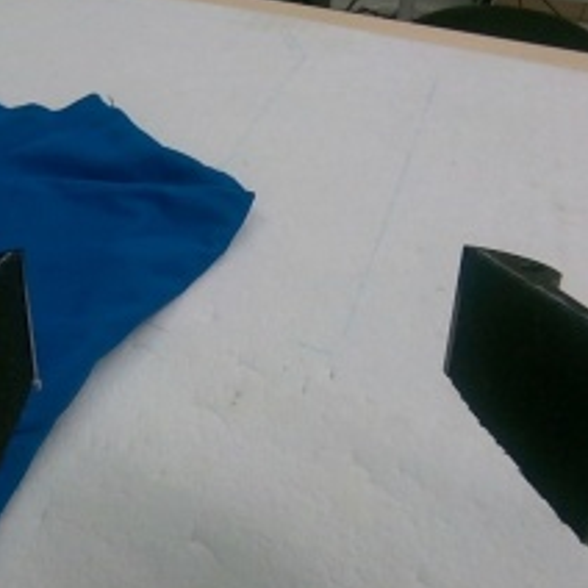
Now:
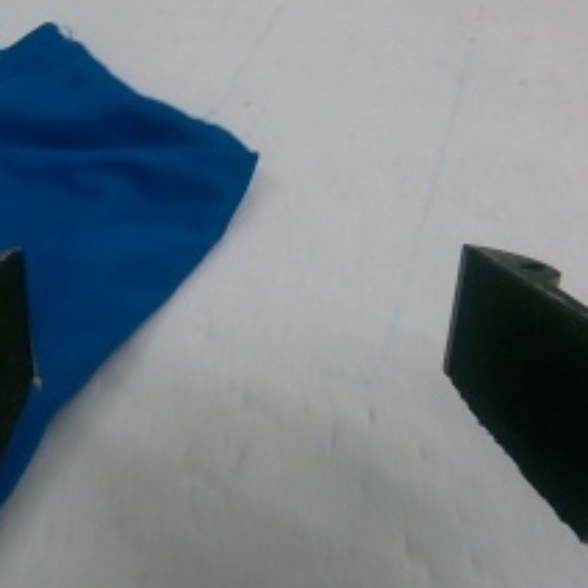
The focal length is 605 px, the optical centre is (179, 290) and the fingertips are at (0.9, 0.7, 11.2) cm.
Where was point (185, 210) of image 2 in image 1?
[196, 229]
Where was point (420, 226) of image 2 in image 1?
[372, 253]
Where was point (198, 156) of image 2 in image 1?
[208, 192]
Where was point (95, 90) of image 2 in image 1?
[130, 142]
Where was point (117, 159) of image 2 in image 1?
[144, 191]
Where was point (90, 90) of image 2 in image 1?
[125, 142]
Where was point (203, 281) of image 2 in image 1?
[211, 281]
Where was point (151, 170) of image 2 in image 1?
[170, 200]
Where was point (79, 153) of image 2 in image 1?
[117, 185]
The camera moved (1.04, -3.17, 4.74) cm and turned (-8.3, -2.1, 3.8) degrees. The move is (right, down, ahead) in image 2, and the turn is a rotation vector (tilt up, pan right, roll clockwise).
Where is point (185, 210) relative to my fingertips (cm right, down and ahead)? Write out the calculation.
Match in image 1: (196, 229)
Lens distortion: small
Corrected for the turn = (196, 229) rotated by (8.3, 2.1, -3.8) degrees = (212, 137)
Shift in y = 137 - 210 = -73 px
Pixels from centre = 137 - 290 = -153 px
Depth = (focal length · move down - pixels from centre · move ahead) / shift = (605 · (-3.17) - (-153) · 4.74) / (-73) = (-1917.85 - (-725.22)) / (-73) = -1192.63 / (-73) = 16.3 cm
Right of the camera = (x - centre x) · depth / focal length = (185 - 179) · 16.3 / 605 = 0.2 cm
Down from the camera = (y - centre y) · depth / focal length = (210 - 290) · 16.3 / 605 = -2.2 cm
From the fingertips = (right, down, depth) - fingertips = (0.2, -2.2, 16.3) - (0.9, 0.7, 11.2) = (-0.7, -2.9, 5.1) cm
Would the fingertips close on that exact spot? no
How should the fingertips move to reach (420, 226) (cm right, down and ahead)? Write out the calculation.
Match in image 1: (372, 253)
Lens distortion: small
Corrected for the turn = (372, 253) rotated by (8.3, 2.1, -3.8) degrees = (395, 149)
Shift in y = 149 - 226 = -77 px
Pixels from centre = 149 - 290 = -141 px
Depth = (focal length · move down - pixels from centre · move ahead) / shift = (605 · (-3.17) - (-141) · 4.74) / (-77) = (-1917.85 - (-668.34)) / (-77) = -1249.51 / (-77) = 16.2 cm
Right of the camera = (x - centre x) · depth / focal length = (420 - 179) · 16.2 / 605 = 6.5 cm
Down from the camera = (y - centre y) · depth / focal length = (226 - 290) · 16.2 / 605 = -1.7 cm
From the fingertips = (right, down, depth) - fingertips = (6.5, -1.7, 16.2) - (0.9, 0.7, 11.2) = (5.6, -2.4, 5.0) cm
Would the fingertips close on that exact spot? no
